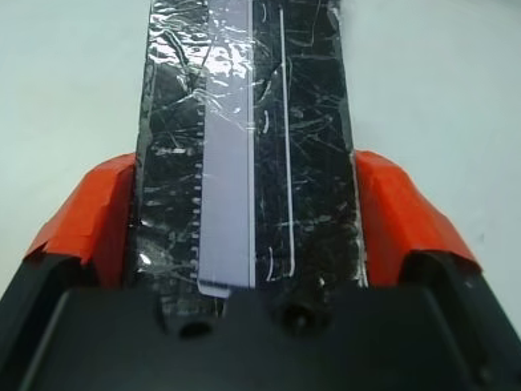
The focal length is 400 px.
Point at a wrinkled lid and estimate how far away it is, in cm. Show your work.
Location: (246, 120)
Edges: (138, 139), (349, 123)
Size in the image = √((349 - 138)² + (139 - 123)²) = 212 px
Physical size ≈ 6.1 cm
Distance from the camera = focal length × physical size / size in the image = 400 × 6.1 / 212 = 11.5 cm
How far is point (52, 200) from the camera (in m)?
0.147
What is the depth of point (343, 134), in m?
0.115
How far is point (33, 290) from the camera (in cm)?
7.3
